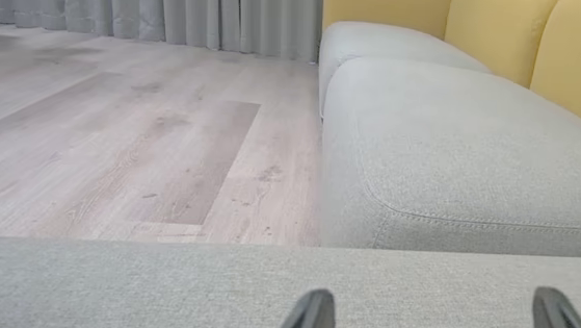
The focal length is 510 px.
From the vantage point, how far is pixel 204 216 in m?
1.257

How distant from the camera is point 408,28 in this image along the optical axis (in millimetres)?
2488

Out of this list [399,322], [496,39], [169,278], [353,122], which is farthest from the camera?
[496,39]

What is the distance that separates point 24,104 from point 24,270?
186.8 cm

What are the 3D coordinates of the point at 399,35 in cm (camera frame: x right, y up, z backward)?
(45.0, 52.6, -217.9)

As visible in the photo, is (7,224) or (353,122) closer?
(353,122)

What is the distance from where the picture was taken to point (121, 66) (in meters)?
2.785

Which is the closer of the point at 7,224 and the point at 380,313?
the point at 380,313

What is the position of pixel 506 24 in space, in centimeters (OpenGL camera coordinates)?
(72.5, 48.4, -171.7)

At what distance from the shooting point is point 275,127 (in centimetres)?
201.5

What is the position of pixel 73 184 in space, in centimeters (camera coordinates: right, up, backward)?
(-50.6, -6.1, -139.8)

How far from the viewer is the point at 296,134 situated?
1963 mm

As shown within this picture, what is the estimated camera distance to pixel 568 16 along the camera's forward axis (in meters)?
1.326

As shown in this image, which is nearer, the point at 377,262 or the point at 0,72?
the point at 377,262

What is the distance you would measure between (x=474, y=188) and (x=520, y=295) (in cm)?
28.4

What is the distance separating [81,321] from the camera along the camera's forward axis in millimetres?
268

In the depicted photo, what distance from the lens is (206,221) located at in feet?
4.047

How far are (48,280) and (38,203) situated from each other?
1052 millimetres

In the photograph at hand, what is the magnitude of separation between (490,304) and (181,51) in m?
3.211

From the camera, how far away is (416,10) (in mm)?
2620

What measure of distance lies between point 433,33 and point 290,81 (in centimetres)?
77.3

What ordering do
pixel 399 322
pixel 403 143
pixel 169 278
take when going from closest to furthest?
pixel 399 322, pixel 169 278, pixel 403 143

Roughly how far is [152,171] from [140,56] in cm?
167.3
